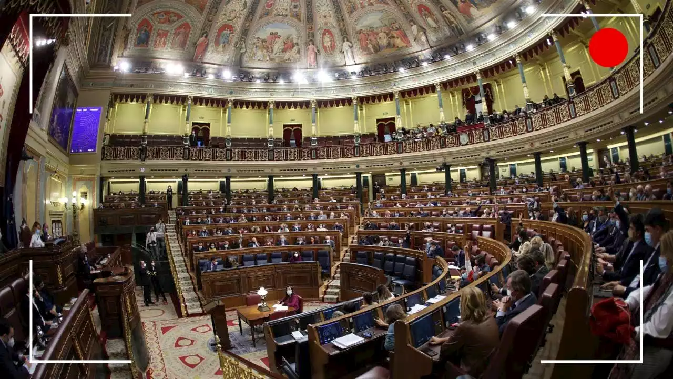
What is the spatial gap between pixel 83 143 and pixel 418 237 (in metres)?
16.5

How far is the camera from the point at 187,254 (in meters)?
12.1

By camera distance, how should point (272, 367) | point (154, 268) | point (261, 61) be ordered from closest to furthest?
point (272, 367) < point (154, 268) < point (261, 61)

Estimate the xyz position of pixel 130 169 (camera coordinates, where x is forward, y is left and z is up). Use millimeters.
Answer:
(18078, 10909, 1042)

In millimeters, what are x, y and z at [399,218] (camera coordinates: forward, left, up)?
(12734, -2359, -1087)

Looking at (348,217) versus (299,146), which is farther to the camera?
(299,146)

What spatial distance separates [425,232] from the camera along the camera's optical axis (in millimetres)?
10484

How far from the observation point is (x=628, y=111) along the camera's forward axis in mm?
10055

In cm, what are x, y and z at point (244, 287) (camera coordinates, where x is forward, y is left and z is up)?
(972, 262, -277)

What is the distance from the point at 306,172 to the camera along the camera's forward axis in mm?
20766

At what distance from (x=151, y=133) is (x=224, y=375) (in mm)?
20970

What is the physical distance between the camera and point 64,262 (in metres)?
7.88

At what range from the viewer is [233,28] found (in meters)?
20.6

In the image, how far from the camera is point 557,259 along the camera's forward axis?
16.2 feet

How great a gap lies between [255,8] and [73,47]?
1021 cm

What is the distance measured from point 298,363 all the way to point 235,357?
0.82 meters

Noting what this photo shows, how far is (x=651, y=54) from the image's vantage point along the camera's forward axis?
8195 mm

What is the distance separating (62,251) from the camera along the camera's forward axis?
25.5ft

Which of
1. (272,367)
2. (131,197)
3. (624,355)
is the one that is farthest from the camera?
(131,197)

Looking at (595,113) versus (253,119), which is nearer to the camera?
(595,113)

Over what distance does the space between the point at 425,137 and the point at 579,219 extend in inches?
433

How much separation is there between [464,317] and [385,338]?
1.42m

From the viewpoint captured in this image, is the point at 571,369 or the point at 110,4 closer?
the point at 571,369
